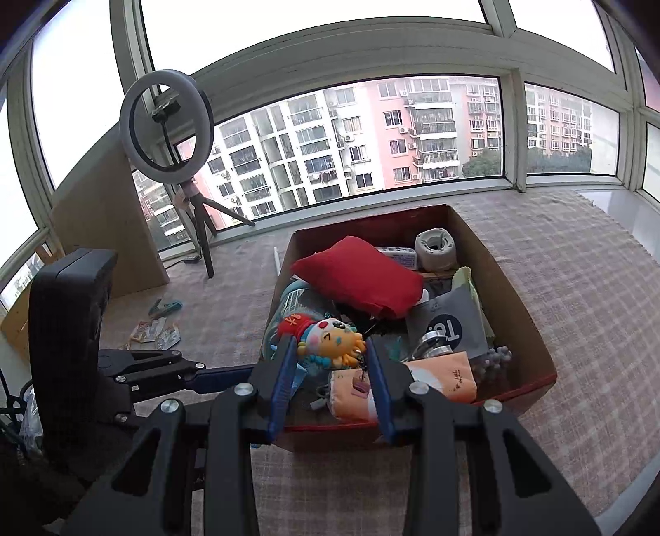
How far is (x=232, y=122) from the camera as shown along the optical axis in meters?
0.492

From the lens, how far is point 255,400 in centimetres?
7.3

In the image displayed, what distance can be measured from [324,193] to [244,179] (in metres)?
0.210

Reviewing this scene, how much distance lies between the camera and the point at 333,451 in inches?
7.98

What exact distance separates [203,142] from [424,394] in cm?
47.3

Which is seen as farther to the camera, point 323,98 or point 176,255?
point 176,255

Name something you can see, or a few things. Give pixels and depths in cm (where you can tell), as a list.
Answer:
- box (505, 312): 21.7 cm
- teal clip (167, 307): 46.6 cm
- grey pouch (449, 325): 21.9 cm
- ring light (165, 124)
- small plush doll (330, 336): 12.5 cm

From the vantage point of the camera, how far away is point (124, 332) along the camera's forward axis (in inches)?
17.83

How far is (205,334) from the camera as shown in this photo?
15.36 inches

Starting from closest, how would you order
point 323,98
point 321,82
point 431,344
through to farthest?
point 431,344, point 321,82, point 323,98

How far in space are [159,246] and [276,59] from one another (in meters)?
0.673

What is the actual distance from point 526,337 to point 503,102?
1.986ft

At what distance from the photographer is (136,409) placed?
280mm

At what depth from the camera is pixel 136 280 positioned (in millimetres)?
575

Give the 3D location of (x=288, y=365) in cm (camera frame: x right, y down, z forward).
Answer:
(-1.7, 3.6, 9.6)

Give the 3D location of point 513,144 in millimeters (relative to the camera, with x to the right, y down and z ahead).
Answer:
(466, -332, 459)

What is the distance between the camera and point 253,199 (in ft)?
2.063

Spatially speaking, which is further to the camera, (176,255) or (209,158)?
(176,255)
